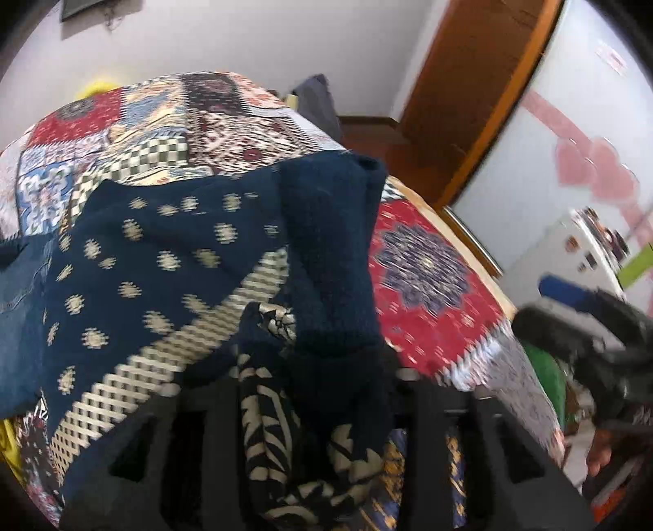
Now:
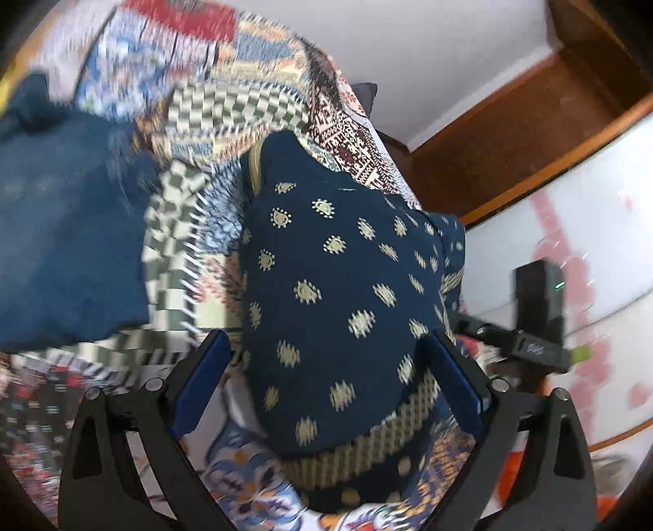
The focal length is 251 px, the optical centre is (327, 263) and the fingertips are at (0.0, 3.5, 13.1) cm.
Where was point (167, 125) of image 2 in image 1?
[72, 218]
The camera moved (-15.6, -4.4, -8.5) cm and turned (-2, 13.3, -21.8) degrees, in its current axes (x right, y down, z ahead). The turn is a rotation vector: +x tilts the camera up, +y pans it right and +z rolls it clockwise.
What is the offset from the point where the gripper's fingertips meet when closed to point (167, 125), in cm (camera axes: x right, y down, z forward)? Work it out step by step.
Match in image 1: (72, 218)
Lens distortion: too large to triangulate
Estimated depth ≈ 20.2 cm
Right of the camera ≈ -17.6 cm
Down from the camera ≈ -15.2 cm
Offset = (right, down, depth) − fingertips = (-17.6, -15.2, 20.2) − (0.0, 3.5, 13.1) = (-17.6, -18.7, 7.1) cm
Between the fingers? no
